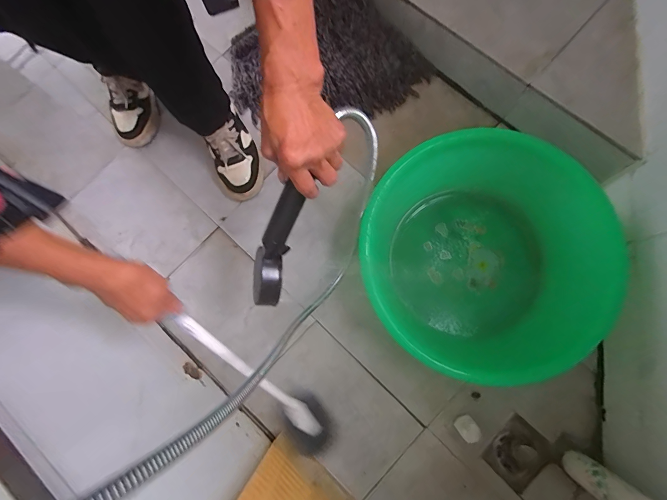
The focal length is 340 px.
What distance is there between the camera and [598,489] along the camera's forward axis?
0.565 m

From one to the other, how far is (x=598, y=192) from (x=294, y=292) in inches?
23.81

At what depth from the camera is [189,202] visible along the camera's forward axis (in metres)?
0.775

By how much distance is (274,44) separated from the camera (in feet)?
0.999

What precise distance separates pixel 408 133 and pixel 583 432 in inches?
27.80

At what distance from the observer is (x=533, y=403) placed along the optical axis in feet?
2.260

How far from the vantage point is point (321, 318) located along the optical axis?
0.720 m

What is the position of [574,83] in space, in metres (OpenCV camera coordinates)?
(0.476, -0.329, 0.679)

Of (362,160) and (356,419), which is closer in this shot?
(356,419)

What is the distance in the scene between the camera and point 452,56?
758 mm

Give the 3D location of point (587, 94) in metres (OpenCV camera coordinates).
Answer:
(0.497, -0.304, 0.675)

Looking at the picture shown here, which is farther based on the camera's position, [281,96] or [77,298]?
[77,298]

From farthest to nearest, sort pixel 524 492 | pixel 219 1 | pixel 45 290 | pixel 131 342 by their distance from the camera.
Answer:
pixel 524 492
pixel 131 342
pixel 45 290
pixel 219 1

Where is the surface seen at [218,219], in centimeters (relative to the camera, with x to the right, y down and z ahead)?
(-25.6, -6.9, 76.9)

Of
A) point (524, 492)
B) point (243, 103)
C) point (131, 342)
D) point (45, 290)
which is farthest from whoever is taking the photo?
point (243, 103)

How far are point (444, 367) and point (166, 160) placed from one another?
73.6cm

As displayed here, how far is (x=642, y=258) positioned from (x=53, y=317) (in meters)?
1.003

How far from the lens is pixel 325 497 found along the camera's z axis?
1.934 ft

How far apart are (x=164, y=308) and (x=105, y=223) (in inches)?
17.22

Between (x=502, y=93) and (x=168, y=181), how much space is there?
0.761 metres

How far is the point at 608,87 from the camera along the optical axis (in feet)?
2.230

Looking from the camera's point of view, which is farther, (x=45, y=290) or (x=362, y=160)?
(x=362, y=160)

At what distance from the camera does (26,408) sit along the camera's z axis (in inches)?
14.00
